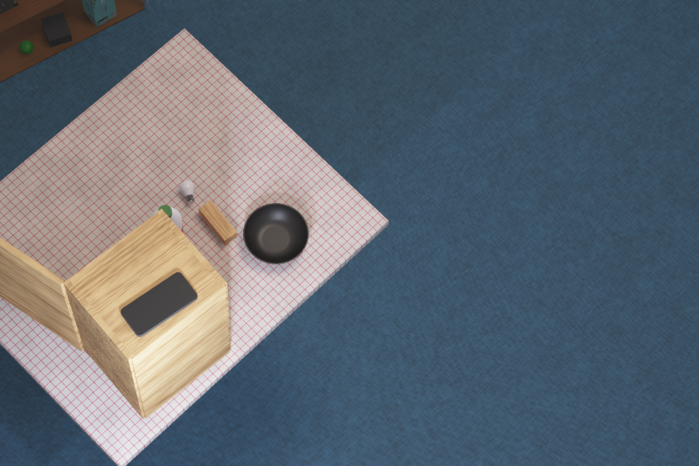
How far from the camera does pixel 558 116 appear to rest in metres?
5.123

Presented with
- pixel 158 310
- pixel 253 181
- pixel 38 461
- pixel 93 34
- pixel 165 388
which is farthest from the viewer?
pixel 93 34

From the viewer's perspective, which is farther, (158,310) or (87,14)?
(87,14)

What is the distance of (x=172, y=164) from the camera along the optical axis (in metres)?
4.035

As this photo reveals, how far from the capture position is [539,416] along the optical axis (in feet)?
15.705

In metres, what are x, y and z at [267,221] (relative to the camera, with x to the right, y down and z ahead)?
(-0.185, -0.026, 3.985)

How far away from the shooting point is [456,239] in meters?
4.967

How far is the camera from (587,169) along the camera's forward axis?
5065 millimetres

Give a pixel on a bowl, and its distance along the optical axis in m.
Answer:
[275, 233], 3.979 m

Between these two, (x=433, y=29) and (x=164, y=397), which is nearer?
(x=164, y=397)

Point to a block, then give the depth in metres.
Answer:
(218,222), 3.954 metres

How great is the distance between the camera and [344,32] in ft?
17.038

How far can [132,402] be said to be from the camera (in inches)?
148.58

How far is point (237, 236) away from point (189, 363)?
376 mm

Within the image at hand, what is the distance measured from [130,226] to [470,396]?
1.252m

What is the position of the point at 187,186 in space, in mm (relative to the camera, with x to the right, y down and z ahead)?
(-366, -105, 3981)

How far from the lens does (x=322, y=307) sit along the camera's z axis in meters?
4.874

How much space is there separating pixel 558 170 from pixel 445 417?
0.814 metres

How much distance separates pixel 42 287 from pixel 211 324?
0.350 metres
